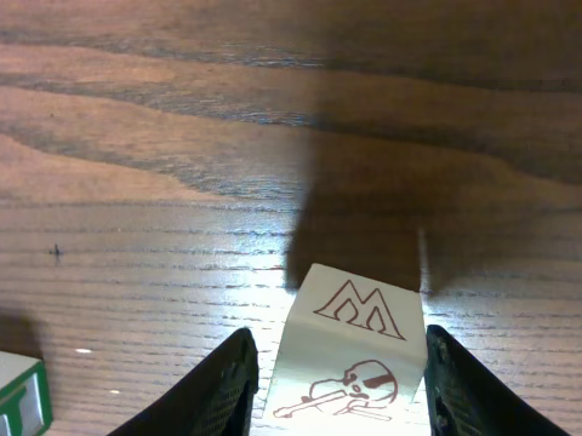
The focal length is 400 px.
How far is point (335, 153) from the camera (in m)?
0.101
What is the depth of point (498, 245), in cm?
10.2
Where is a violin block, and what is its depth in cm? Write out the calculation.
Location: (353, 346)
Edges: (281, 340), (421, 375)
Size in the image = √((421 - 281)² + (375 - 340)²) = 144 px
Physical size ≈ 3.0 cm
Depth = focal length · physical size / size in the image = 400 · 3.0 / 144 = 8.3 cm
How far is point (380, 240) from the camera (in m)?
0.106
